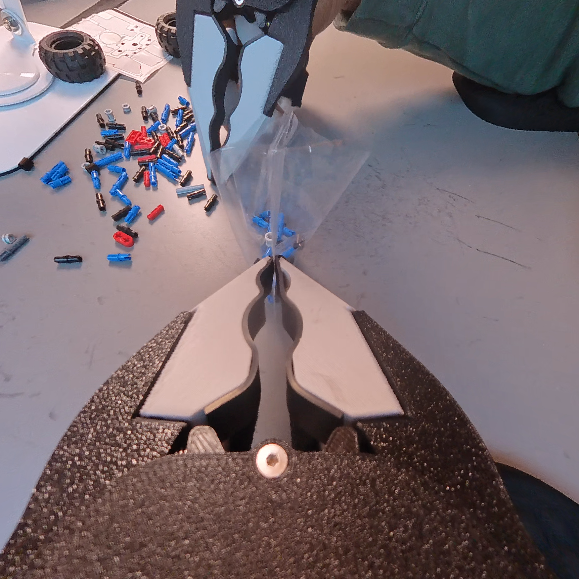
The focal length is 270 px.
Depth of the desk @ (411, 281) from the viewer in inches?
Looks like 8.1 inches.

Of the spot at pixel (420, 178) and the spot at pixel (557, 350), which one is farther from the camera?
The spot at pixel (420, 178) is the more distant one.

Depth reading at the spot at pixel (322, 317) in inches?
3.7 inches from the camera.

